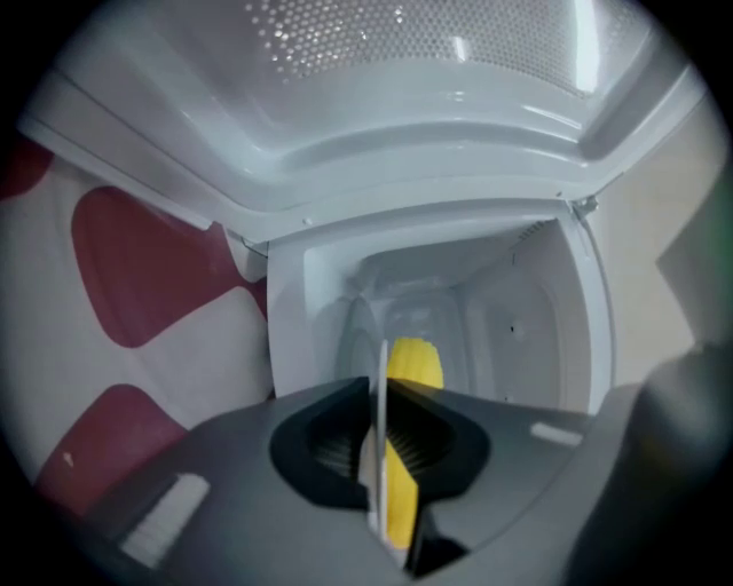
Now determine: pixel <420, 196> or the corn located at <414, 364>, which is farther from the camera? The corn located at <414, 364>, it's more distant.
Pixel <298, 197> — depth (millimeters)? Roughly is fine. Around 66 millimetres.
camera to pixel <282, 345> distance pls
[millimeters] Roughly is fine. It's roughly 88 millimetres from the lens.
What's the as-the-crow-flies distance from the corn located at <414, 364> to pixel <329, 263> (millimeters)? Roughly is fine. The distance is about 98 millimetres.
